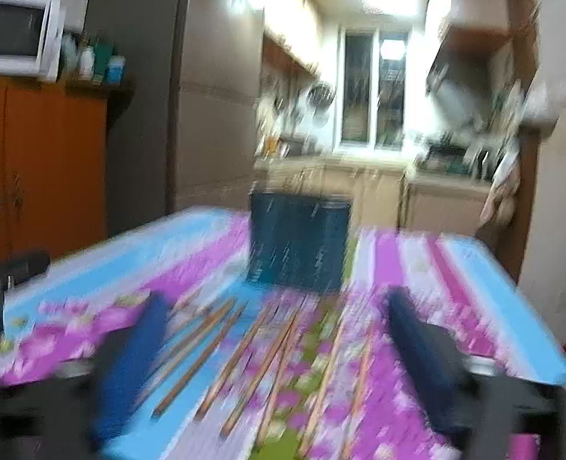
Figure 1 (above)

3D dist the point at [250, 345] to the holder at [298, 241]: 17.0 cm
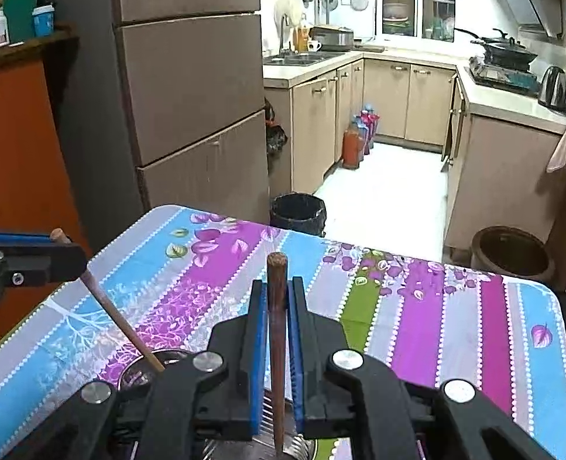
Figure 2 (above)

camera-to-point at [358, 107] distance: 270.8 cm
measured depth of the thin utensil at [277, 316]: 12.1 cm
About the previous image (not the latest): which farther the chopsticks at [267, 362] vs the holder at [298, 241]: the holder
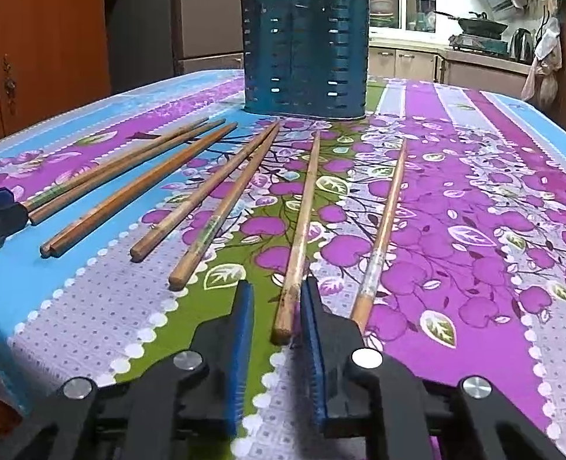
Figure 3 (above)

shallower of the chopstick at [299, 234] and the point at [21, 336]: the point at [21, 336]
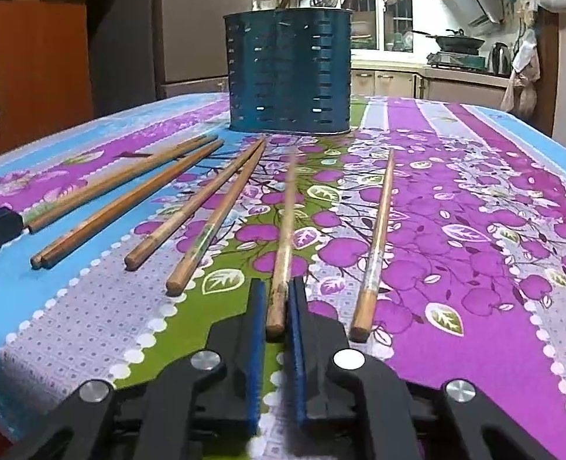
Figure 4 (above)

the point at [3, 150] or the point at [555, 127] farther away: the point at [555, 127]
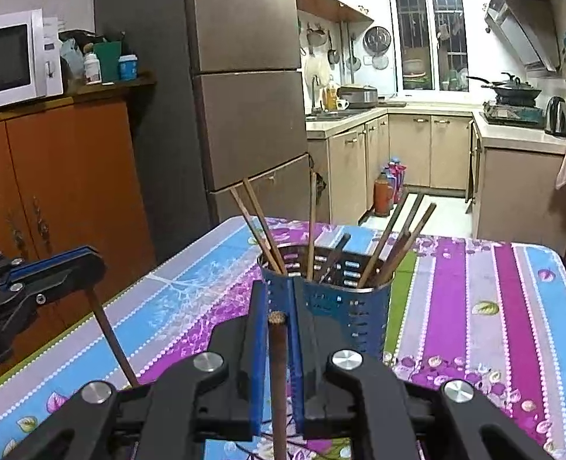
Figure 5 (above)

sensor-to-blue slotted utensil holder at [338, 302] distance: 34.6 cm
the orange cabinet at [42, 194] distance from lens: 79.5 cm
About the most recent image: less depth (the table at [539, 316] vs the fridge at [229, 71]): the table
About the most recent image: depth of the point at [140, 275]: 114.9 cm
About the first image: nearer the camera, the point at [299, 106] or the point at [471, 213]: the point at [471, 213]
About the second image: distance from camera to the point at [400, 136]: 288.2 cm
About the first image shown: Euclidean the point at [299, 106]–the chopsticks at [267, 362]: 365.4 cm
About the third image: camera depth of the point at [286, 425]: 9.3 cm
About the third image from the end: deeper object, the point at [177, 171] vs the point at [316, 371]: the point at [177, 171]
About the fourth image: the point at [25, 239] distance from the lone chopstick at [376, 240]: 20.3 cm
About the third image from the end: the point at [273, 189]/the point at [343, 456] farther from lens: the point at [273, 189]
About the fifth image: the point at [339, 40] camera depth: 314.3 cm
